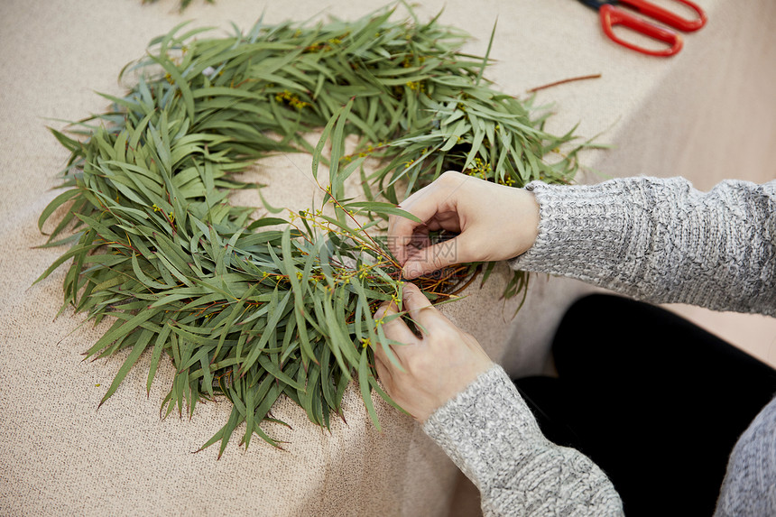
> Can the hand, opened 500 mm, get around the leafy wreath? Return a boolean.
True
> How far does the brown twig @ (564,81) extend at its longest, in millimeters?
Approx. 73 mm.
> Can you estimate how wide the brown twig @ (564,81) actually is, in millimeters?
Approx. 3 mm.
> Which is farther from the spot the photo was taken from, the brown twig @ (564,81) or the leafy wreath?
The brown twig.
